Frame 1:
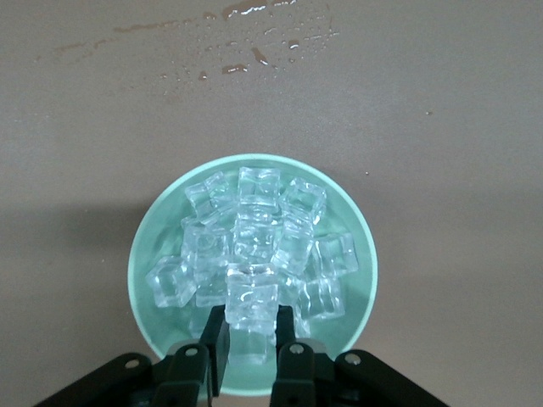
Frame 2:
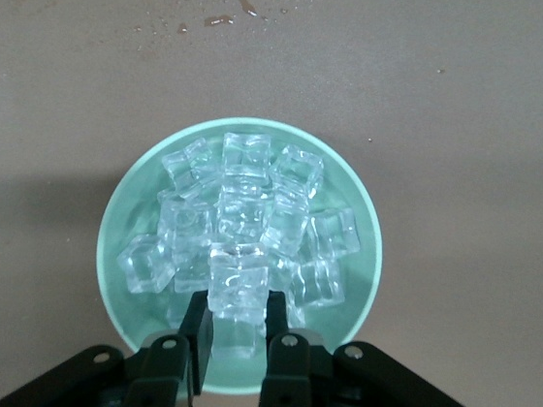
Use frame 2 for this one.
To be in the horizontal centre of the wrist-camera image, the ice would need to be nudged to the right.
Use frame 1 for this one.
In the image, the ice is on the left.
